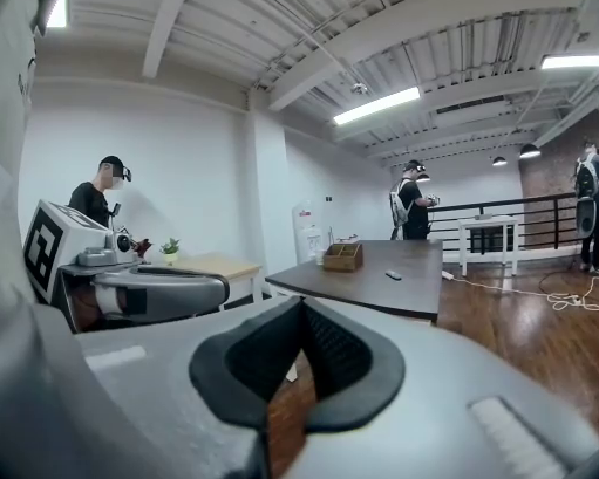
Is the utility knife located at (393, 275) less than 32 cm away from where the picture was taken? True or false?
False.
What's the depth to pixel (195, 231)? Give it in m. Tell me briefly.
From the lens, pixel (195, 231) is about 1.68 m away.
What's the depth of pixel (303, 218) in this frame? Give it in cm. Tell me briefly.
The z-distance from the camera to pixel (303, 218) is 253 cm.
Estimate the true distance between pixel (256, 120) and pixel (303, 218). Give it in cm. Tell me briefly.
In the real scene, pixel (256, 120) and pixel (303, 218) are separated by 148 cm, point to point.
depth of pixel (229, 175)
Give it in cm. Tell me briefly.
From the lens, pixel (229, 175) is about 190 cm away.
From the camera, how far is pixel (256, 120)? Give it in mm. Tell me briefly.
The depth of pixel (256, 120) is 1845 mm.
